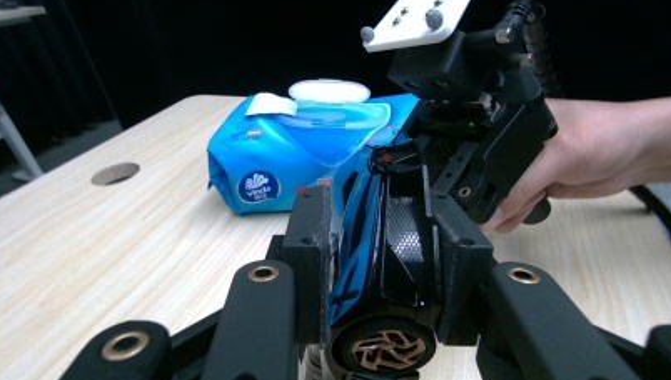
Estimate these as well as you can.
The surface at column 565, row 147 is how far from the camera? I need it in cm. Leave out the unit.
18.2
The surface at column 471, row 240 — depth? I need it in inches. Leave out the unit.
2.8
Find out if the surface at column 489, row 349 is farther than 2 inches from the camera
yes
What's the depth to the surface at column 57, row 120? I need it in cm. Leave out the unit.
192.8
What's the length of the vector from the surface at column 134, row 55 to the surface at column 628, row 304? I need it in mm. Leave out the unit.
1396
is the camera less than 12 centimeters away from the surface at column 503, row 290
yes
